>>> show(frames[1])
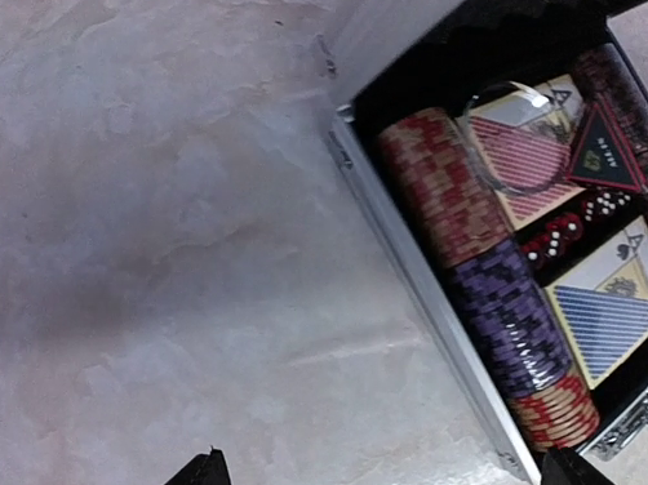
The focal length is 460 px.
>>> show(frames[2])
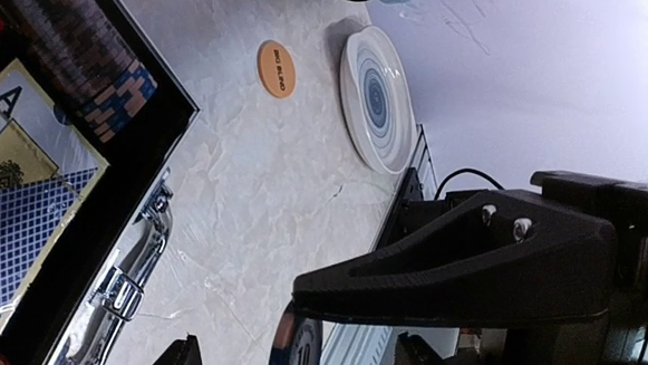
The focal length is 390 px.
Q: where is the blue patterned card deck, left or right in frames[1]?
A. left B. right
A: B. right
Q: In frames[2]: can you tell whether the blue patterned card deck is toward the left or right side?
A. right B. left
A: B. left
